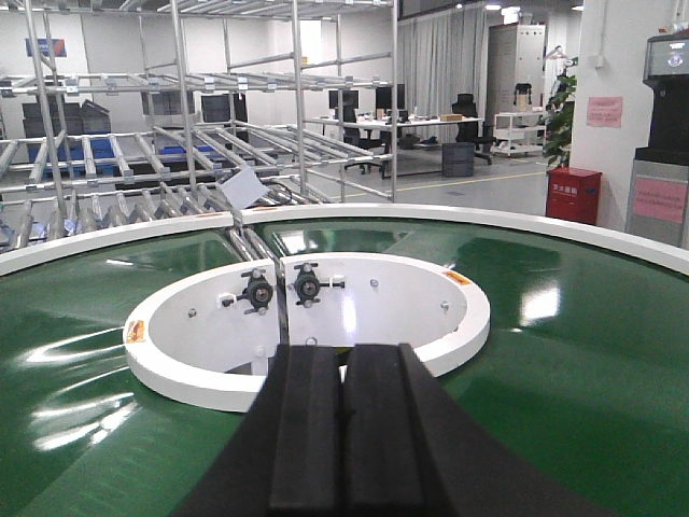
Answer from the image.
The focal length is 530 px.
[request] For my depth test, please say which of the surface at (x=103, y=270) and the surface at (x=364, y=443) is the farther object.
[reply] surface at (x=103, y=270)
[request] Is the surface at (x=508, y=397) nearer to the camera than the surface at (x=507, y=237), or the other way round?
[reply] surface at (x=508, y=397)
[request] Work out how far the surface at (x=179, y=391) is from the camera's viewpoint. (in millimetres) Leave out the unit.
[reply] 709
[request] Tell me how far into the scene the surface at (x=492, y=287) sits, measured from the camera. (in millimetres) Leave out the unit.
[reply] 1088
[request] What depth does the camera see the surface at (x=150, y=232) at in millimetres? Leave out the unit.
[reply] 1496
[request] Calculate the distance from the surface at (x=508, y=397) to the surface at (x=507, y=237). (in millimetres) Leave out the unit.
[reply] 780
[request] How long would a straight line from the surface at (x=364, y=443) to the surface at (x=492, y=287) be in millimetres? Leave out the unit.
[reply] 1042
